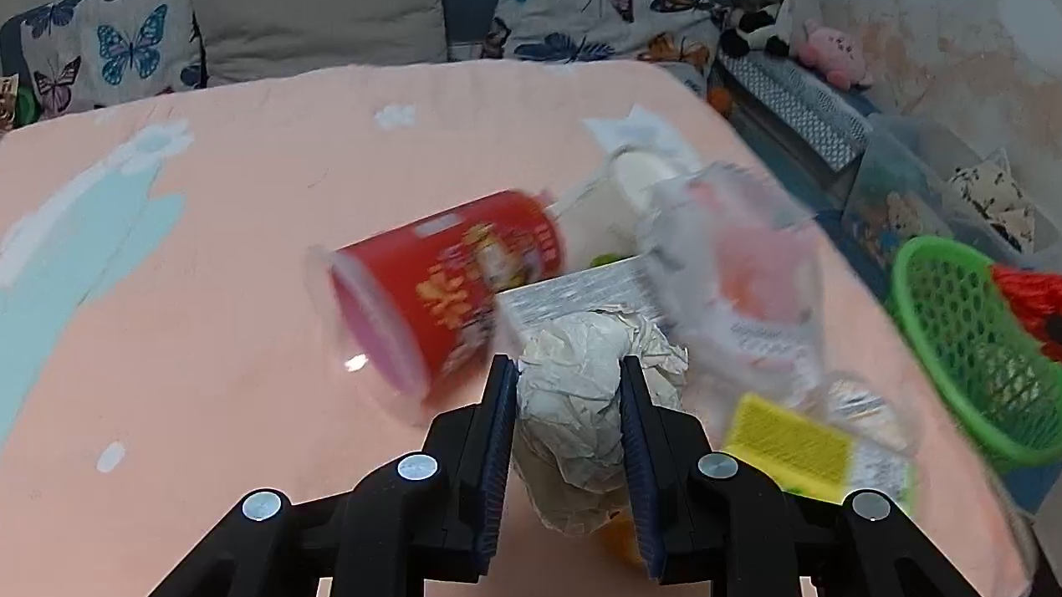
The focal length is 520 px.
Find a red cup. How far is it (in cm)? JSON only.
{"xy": [447, 289], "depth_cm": 21.0}
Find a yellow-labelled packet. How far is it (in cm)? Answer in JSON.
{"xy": [799, 439], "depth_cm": 19.6}
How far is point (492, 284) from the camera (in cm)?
22.8
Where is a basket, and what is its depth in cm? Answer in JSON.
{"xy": [982, 341], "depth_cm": 43.7}
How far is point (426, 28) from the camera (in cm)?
107.1
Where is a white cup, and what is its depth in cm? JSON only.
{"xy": [630, 191], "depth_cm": 26.0}
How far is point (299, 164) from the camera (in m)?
0.382
